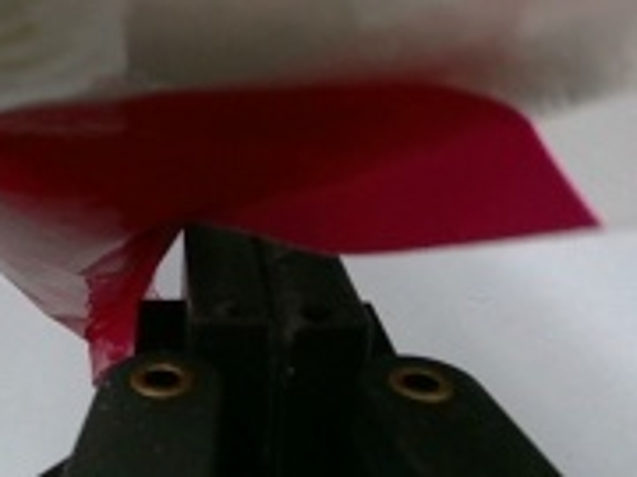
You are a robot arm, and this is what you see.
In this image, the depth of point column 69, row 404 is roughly 21.2 cm.
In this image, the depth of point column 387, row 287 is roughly 27.2 cm.
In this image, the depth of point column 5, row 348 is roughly 22.1 cm.
